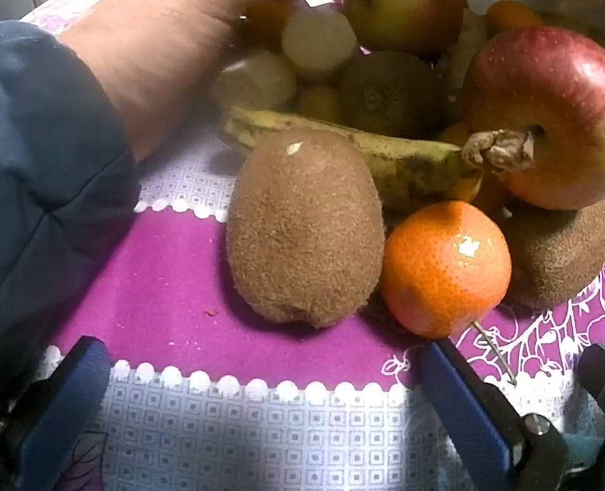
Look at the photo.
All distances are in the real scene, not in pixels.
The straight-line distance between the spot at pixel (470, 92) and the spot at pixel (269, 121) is 7 centimetres.
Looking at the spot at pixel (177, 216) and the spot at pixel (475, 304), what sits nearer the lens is the spot at pixel (475, 304).
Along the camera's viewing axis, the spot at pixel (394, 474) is 8 centimetres out.
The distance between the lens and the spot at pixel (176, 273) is 11 centimetres.
